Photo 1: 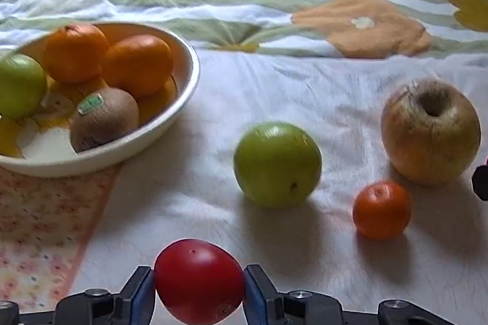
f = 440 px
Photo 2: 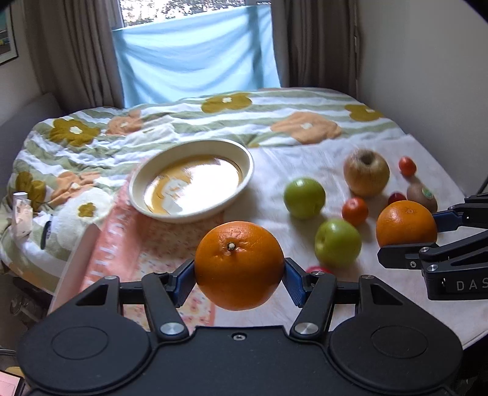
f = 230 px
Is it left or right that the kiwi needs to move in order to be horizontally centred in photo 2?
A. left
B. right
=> A
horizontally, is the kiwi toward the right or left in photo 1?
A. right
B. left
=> B
